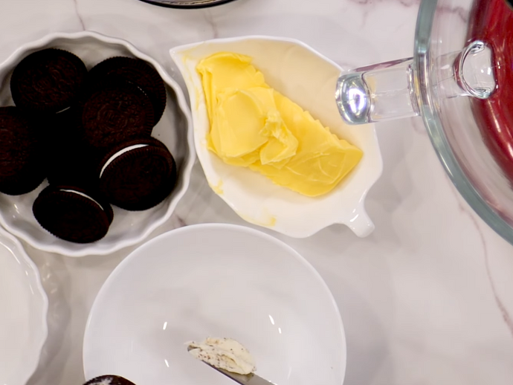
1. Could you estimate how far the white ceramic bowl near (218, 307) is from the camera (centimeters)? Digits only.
62.3
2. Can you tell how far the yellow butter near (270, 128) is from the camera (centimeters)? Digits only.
58.2
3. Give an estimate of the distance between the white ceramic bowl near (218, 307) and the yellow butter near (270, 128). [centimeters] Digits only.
11.5
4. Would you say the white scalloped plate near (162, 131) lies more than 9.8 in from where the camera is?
yes
